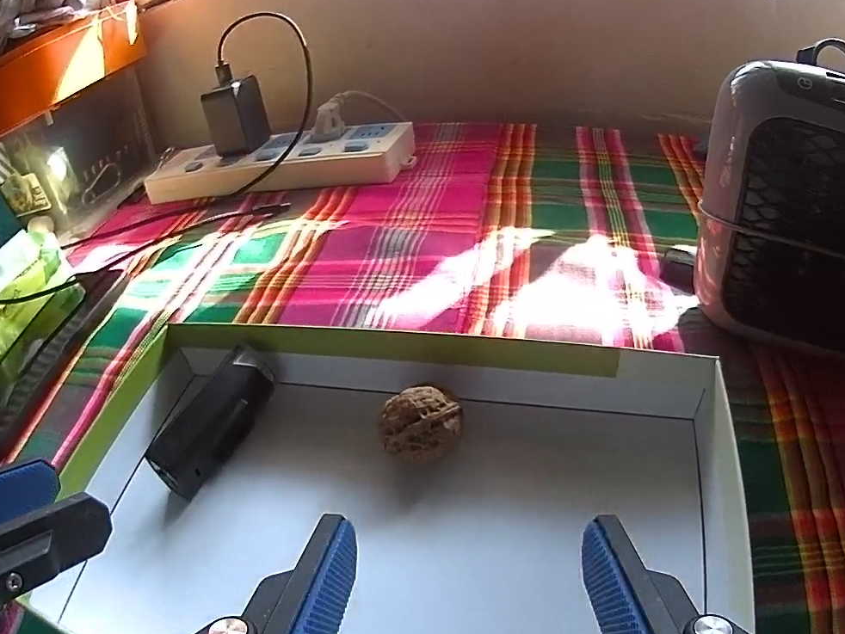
> What's the minimum gripper opening that fits around the walnut at (x=422, y=420)? Give it in inches. Number only.
1
> What's the as-the-crow-flies distance from the walnut at (x=422, y=420) to the small heater at (x=834, y=183)? Give it in inches. Number only.
7
